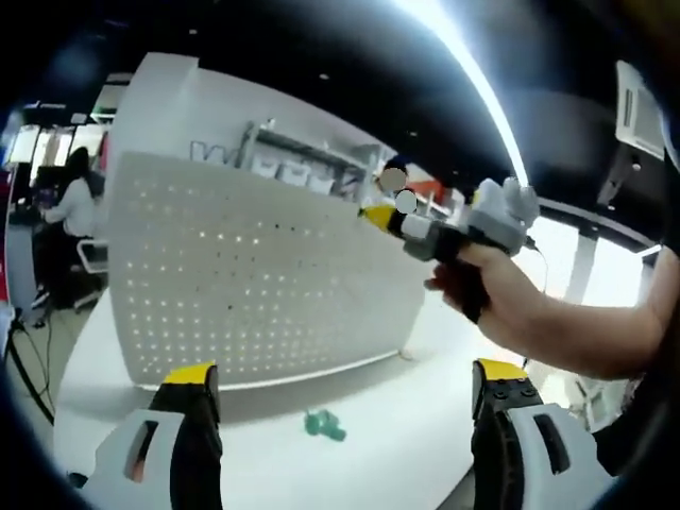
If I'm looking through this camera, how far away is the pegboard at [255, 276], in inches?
The depth is 12.3 in.
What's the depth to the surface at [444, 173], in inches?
163.2 in.
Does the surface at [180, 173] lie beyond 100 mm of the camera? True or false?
True.
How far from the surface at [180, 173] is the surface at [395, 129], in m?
It comes to 3.529 m.
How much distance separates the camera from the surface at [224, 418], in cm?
The surface at [224, 418] sits about 26.6 cm away.
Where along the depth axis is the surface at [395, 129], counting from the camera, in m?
Estimated at 3.002 m.
